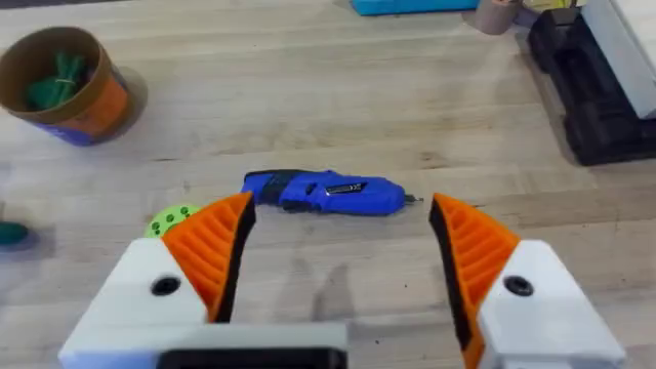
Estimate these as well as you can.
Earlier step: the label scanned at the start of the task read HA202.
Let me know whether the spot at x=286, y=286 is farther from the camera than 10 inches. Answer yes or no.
Yes.

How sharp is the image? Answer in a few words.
Slightly soft and blurry

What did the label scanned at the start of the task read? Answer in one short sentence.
The label read HA202.

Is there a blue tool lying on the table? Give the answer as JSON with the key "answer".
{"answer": "yes"}

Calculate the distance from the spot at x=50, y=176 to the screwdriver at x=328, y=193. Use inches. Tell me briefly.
Just about 15.6 inches.

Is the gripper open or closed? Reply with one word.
Open

